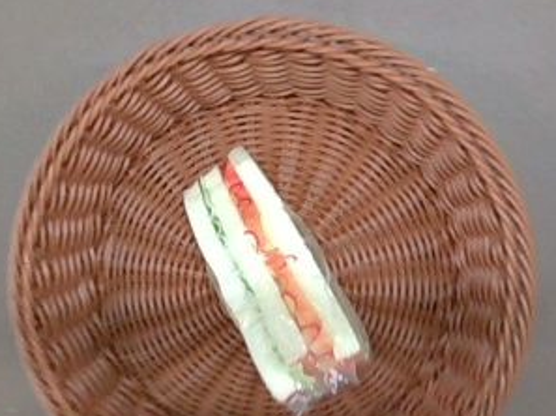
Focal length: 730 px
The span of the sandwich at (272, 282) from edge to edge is 5.3 centimeters.
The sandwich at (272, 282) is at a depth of 35.5 centimeters.
